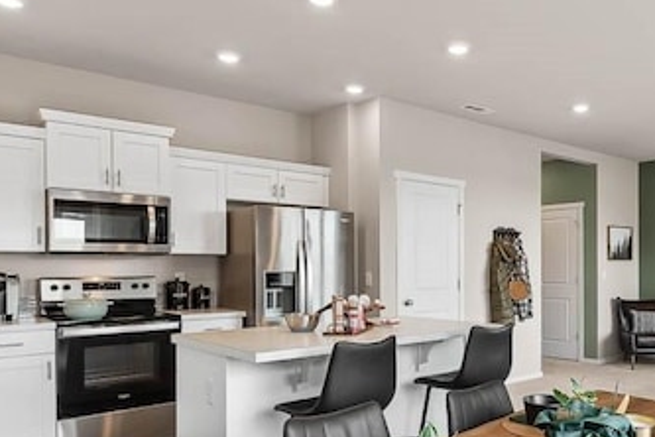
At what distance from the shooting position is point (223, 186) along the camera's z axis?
534 cm

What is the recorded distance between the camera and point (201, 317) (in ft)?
15.7

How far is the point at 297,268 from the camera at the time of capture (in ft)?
16.8

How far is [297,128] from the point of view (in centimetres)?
618

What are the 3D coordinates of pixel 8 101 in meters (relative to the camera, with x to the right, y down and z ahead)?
(-2.16, -0.79, 4.91)

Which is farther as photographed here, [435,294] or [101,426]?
[435,294]

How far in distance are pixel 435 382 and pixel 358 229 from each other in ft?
8.13

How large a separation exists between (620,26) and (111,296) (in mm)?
4057

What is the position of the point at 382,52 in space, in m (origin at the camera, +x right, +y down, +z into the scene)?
(0.40, -1.13, 4.34)

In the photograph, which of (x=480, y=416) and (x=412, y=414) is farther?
(x=412, y=414)

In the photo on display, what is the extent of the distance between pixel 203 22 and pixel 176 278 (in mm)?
2193

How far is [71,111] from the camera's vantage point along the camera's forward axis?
5.11 metres

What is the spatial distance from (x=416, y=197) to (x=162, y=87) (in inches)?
89.9

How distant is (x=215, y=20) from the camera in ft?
13.2

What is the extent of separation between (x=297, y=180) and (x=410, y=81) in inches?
54.3

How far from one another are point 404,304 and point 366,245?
63cm

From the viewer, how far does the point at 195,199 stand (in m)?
5.22

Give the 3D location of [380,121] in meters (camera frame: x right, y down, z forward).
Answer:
(0.49, -0.84, 5.43)

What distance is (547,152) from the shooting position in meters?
6.94

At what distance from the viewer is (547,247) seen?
8219 millimetres

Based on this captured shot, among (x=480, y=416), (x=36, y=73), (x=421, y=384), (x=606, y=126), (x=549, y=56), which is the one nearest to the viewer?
(x=480, y=416)

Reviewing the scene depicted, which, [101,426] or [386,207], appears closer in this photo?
[101,426]

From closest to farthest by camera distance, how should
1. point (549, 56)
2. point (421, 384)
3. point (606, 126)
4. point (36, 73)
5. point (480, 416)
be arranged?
point (480, 416) → point (421, 384) → point (549, 56) → point (36, 73) → point (606, 126)
